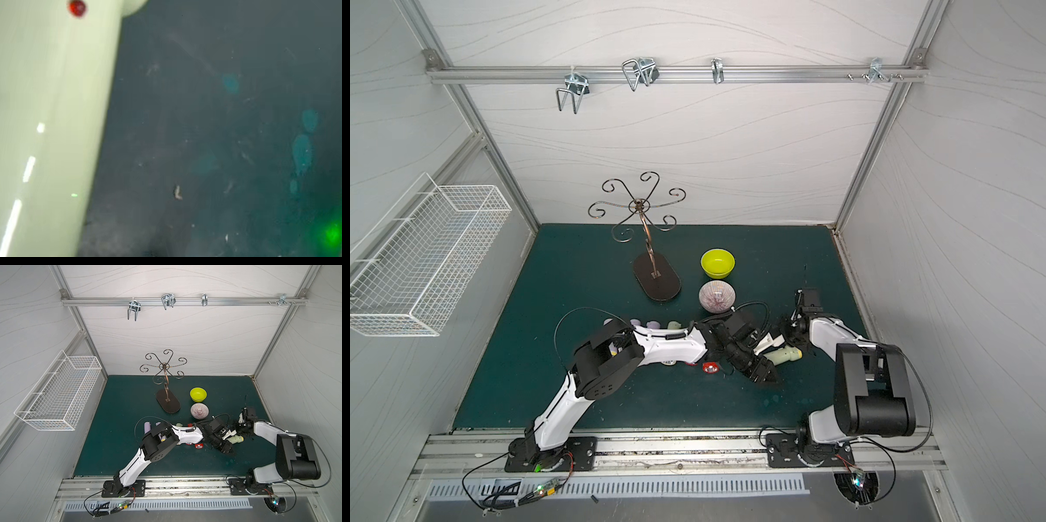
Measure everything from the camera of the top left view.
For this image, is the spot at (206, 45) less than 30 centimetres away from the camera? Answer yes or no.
Yes.
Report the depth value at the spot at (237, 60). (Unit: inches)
The spot at (237, 60) sits about 5.7 inches away.
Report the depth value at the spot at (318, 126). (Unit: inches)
6.8 inches, roughly.
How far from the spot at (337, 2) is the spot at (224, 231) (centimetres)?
About 14.7 centimetres apart.
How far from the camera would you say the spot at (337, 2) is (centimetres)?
Somewhere near 19.3 centimetres.
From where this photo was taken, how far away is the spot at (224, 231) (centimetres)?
The depth is 13.3 centimetres.
